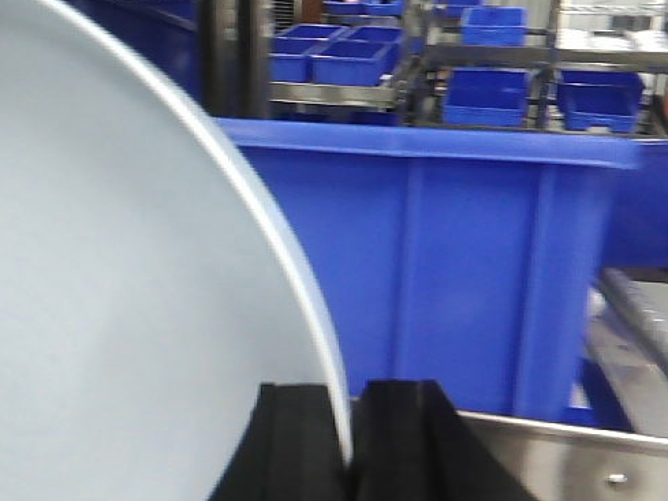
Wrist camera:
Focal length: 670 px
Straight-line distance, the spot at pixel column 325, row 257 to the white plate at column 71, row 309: 21 centimetres.
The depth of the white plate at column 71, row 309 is 14 centimetres.
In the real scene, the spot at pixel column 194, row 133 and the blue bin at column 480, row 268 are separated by 24 centimetres, point to point.
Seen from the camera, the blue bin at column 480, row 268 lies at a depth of 33 centimetres.
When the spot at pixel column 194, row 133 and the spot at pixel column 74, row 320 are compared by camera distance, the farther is the spot at pixel column 74, row 320.
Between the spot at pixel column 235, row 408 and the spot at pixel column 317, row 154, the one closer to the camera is the spot at pixel column 235, row 408.
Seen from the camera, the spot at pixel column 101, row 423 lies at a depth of 15 centimetres.
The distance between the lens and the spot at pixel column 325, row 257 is 35 centimetres.
